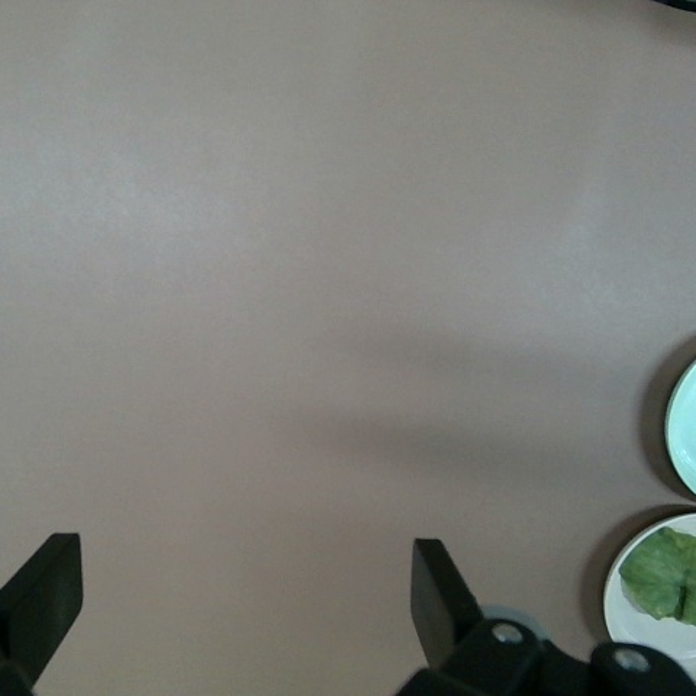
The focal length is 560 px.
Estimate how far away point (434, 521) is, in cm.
60.8
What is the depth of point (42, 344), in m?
0.586
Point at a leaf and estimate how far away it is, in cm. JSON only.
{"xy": [680, 579], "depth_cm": 59.1}
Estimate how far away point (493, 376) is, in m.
0.585
